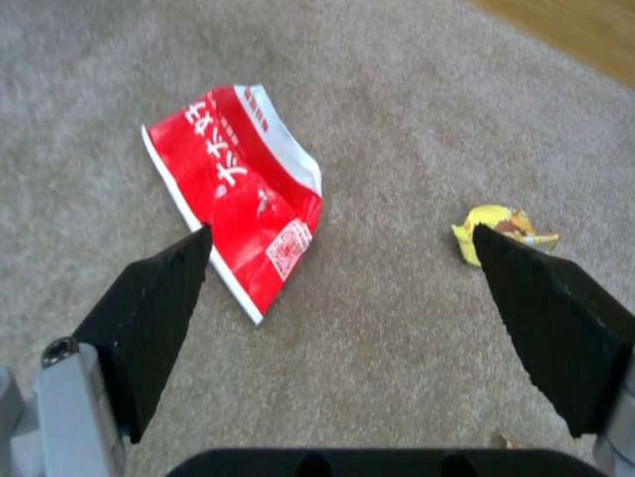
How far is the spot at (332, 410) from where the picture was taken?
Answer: The camera is 25.0cm from the spot at (332, 410).
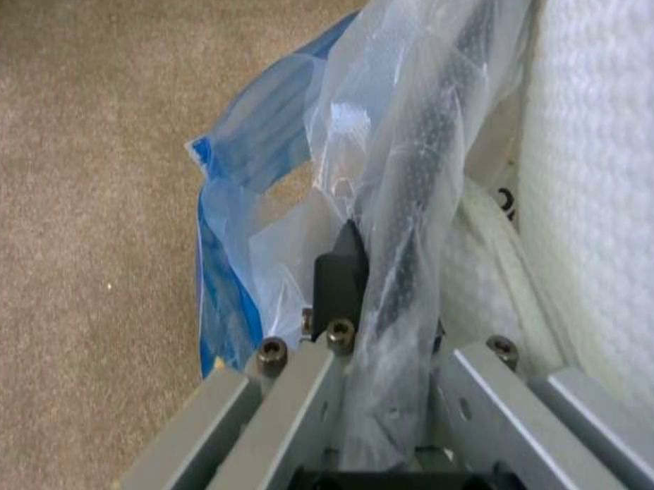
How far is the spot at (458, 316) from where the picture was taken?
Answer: The camera is 12.1cm from the spot at (458, 316).
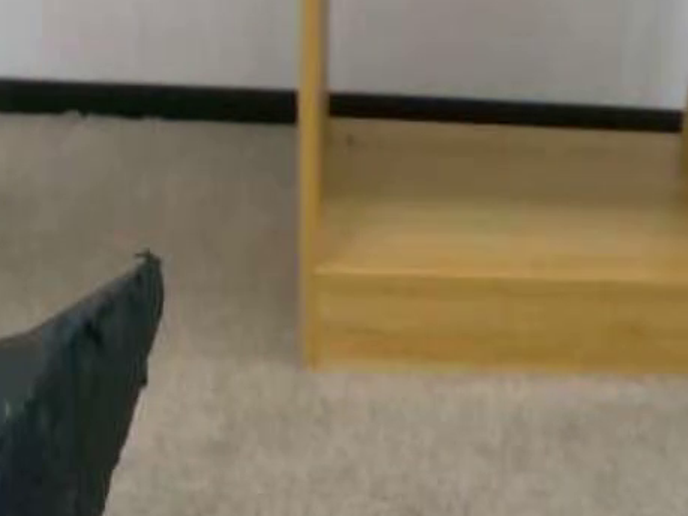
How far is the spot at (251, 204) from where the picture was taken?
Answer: The camera is 118.0cm from the spot at (251, 204).
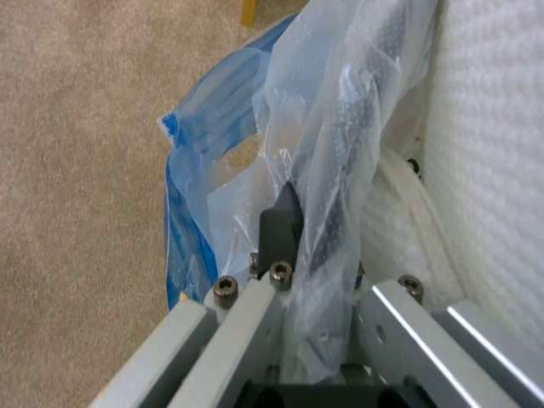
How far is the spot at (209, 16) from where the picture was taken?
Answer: The camera is 60.2cm from the spot at (209, 16).
